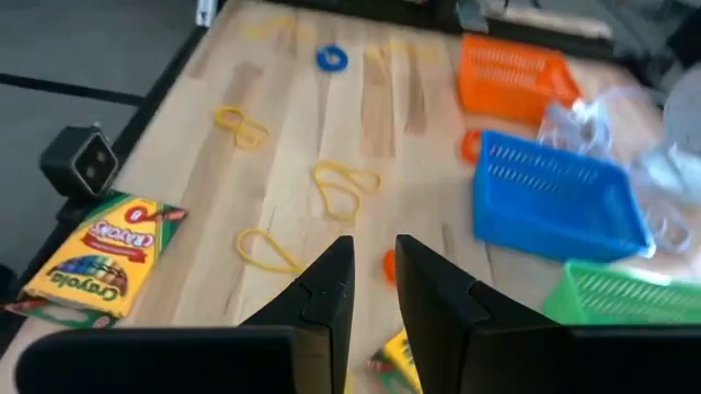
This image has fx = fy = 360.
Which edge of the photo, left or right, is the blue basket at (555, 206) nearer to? right
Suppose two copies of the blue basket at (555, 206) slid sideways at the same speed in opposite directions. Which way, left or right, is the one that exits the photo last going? left
